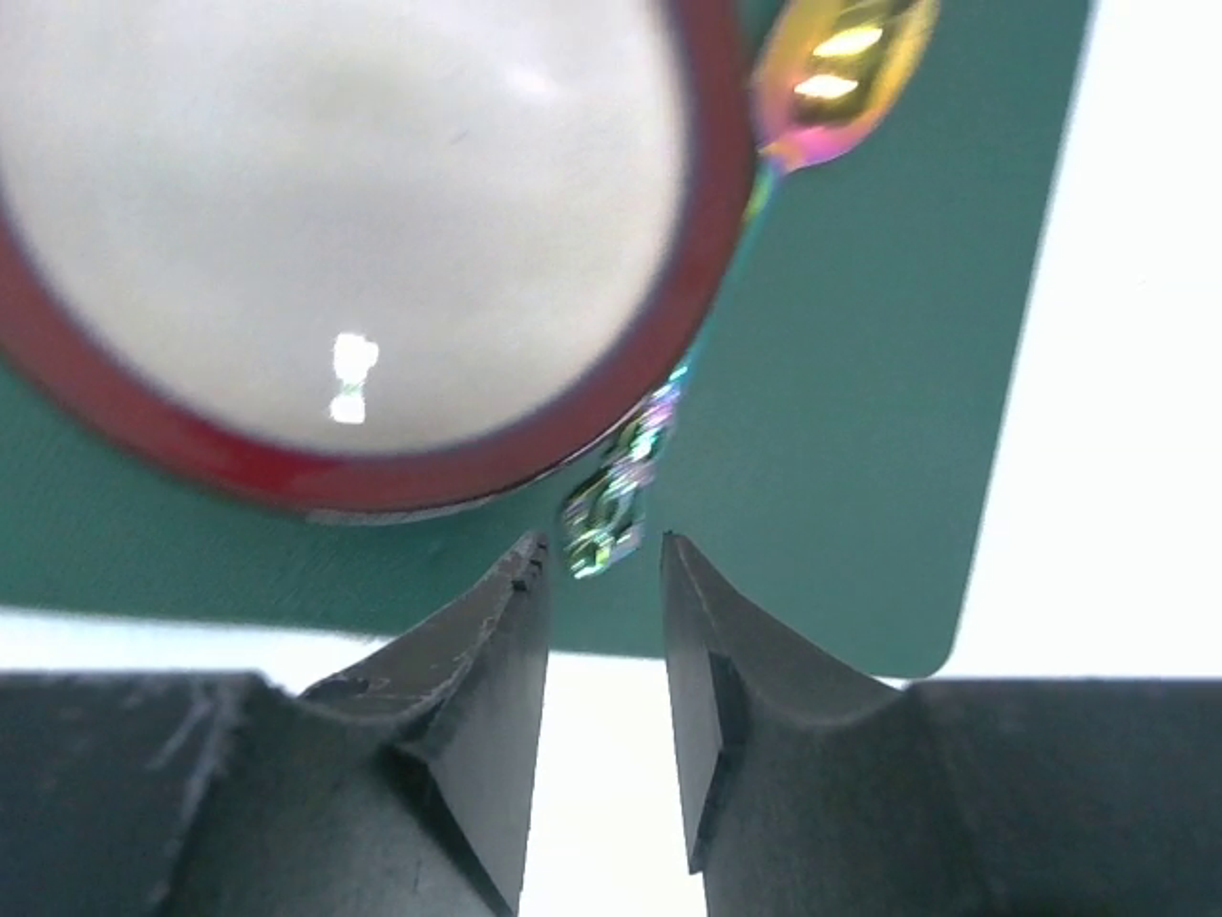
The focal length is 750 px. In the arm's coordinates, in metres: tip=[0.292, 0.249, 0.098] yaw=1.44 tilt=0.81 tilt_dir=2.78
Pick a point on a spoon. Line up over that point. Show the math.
Spoon: pixel (837, 62)
Going straight down, the gripper lands at: (548, 496)
Offset right in the picture ~ 0.076 m
Offset up in the picture ~ 0.124 m
Picture right, in the arm's axes = (cos(yaw), sin(yaw)) = (cos(1.44), sin(1.44)) = (0.130, 0.991)
Picture up, in the arm's axes = (-sin(yaw), cos(yaw)) = (-0.991, 0.130)
Move = offset right * picture right + offset up * picture up = 0.076 * (0.130, 0.991) + 0.124 * (-0.991, 0.130) = (-0.113, 0.091) m
New position = tip + move = (0.292, 0.249) + (-0.113, 0.091) = (0.179, 0.340) m
Distance to move = sqrt((-0.113)**2 + 0.091**2) = 0.145 m
Lined up before the move (within 0.02 m)? 0.145 >= 0.02, so no
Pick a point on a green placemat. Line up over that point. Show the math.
Green placemat: pixel (829, 459)
Going straight down, the gripper lands at: (548, 496)
Offset right in the picture ~ 0.094 m
Offset up in the picture ~ 0.009 m
Picture right, in the arm's axes = (cos(yaw), sin(yaw)) = (cos(1.44), sin(1.44)) = (0.130, 0.991)
Picture up, in the arm's axes = (-sin(yaw), cos(yaw)) = (-0.991, 0.130)
Move = offset right * picture right + offset up * picture up = 0.094 * (0.130, 0.991) + 0.009 * (-0.991, 0.130) = (0.003, 0.094) m
New position = tip + move = (0.292, 0.249) + (0.003, 0.094) = (0.295, 0.343) m
Distance to move = sqrt(0.003**2 + 0.094**2) = 0.094 m
Lined up before the move (within 0.02 m)? 0.094 >= 0.02, so no
